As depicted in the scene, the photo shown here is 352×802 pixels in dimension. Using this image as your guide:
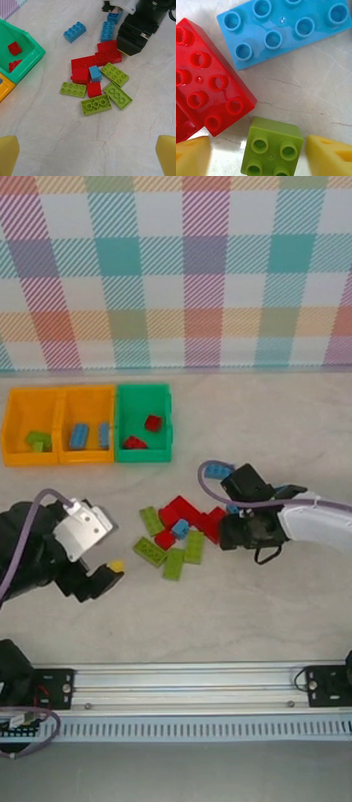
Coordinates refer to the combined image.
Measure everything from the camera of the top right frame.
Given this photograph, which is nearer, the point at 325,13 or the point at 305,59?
the point at 325,13

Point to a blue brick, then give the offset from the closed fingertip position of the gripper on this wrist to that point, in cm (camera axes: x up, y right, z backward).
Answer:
(286, 30), offset (6.5, 1.6, 1.8)

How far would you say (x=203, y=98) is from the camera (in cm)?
7.8

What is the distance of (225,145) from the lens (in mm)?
105

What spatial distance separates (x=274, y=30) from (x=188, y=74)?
5.2 centimetres

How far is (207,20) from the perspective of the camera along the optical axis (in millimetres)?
94

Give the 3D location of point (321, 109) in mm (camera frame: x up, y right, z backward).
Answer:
(-14, 38, -99)

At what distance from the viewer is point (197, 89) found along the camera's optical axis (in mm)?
81

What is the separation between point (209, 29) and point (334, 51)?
83mm

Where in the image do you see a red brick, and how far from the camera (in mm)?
(202, 77), 80 mm

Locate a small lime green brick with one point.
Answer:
[272, 148]

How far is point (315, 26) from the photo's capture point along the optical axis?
74 millimetres

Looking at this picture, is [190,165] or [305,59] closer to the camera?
[190,165]

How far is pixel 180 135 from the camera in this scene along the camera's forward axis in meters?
0.085

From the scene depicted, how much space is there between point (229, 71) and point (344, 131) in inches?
3.41

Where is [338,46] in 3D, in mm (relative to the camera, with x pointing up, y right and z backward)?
(26, 47, -93)

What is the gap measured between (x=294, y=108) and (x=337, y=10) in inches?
2.38

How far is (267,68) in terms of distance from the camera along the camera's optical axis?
0.317 feet

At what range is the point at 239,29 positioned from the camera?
0.074m
